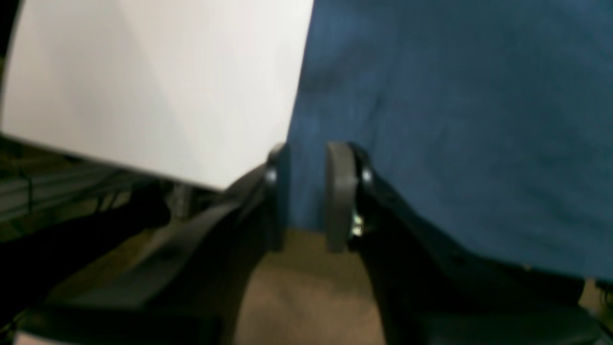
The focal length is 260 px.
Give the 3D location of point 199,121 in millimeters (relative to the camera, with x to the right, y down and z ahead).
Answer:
(-73, -35, 171)

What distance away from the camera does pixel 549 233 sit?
6.03 inches

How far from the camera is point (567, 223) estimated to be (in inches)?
5.95

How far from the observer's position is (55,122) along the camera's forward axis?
186 millimetres

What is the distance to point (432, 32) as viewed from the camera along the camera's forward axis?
14.7 centimetres

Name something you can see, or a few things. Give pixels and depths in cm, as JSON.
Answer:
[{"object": "shirt", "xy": [454, 120], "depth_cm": 15.2}]

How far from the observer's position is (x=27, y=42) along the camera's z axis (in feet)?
0.596

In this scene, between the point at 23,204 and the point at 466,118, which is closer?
the point at 466,118

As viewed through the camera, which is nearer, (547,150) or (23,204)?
(547,150)

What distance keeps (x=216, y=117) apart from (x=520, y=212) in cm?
19.6

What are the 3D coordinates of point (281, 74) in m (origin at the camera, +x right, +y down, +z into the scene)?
(-0.018, -0.062, 0.160)

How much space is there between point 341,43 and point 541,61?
0.112 metres

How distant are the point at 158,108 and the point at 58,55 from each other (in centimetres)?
8.5

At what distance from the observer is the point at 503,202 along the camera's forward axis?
0.154 m

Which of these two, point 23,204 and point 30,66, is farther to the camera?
point 23,204

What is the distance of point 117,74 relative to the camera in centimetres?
17.4

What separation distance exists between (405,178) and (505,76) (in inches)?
3.10

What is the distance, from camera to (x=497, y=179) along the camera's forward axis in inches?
6.03
